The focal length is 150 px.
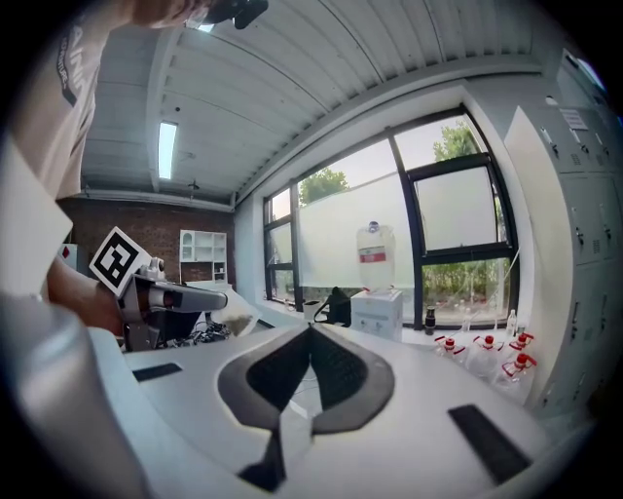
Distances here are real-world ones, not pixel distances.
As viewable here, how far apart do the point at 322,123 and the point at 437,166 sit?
1.43m

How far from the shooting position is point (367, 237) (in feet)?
3.14

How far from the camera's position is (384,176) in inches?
59.04

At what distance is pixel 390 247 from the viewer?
92.8cm

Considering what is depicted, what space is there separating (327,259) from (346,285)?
432mm

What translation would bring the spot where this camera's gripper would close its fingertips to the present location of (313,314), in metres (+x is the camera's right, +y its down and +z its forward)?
(0.018, 0.728, 1.602)

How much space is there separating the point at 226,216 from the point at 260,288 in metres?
2.13

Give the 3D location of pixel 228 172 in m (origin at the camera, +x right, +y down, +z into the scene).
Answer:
(-1.667, -1.521, 2.465)

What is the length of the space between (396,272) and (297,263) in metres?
1.45

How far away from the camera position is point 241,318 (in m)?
0.21

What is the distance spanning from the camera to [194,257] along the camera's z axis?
2.60 m

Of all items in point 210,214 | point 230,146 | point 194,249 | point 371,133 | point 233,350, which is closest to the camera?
point 233,350

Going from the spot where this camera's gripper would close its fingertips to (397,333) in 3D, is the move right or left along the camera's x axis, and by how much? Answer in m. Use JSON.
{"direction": "right", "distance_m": 0.601}

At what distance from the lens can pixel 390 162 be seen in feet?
4.73

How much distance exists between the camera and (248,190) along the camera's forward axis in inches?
113.62

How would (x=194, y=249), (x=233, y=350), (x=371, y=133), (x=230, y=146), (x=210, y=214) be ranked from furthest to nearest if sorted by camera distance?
(x=210, y=214), (x=194, y=249), (x=230, y=146), (x=371, y=133), (x=233, y=350)

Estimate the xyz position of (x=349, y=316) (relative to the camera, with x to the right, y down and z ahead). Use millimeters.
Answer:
(410, 733, 1528)

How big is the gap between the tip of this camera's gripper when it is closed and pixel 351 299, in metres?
0.98

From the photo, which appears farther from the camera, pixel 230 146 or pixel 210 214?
pixel 210 214

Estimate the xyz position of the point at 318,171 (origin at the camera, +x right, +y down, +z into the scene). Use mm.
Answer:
(90, -1240, 2136)

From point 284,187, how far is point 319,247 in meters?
1.43

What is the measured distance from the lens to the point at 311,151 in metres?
1.81

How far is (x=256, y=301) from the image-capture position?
2.69 metres

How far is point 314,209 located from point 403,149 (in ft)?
4.67

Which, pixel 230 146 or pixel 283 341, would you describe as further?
pixel 230 146

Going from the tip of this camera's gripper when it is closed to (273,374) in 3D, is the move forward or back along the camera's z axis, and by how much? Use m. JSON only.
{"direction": "back", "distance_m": 0.042}

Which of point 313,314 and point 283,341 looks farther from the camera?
point 313,314
